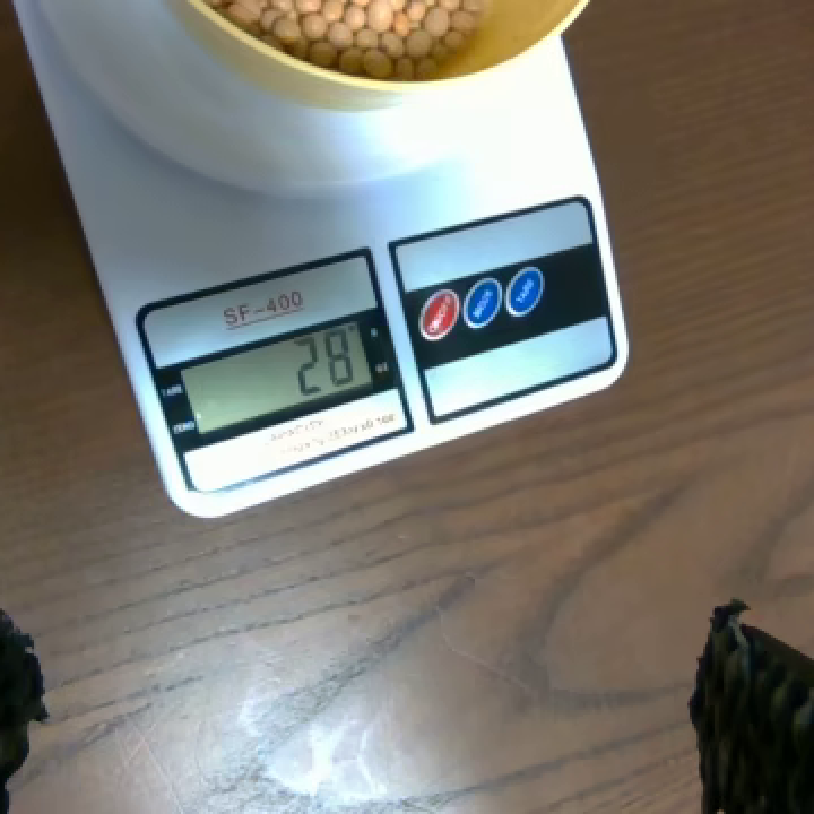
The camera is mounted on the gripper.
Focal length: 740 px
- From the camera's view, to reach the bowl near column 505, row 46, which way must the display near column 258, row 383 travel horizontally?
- right
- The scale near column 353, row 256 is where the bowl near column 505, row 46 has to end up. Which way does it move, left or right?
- left
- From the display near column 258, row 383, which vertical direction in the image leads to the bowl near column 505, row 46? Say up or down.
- up
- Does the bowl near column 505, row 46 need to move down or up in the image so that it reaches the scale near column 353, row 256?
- down
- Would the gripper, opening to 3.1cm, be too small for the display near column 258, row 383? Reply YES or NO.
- NO
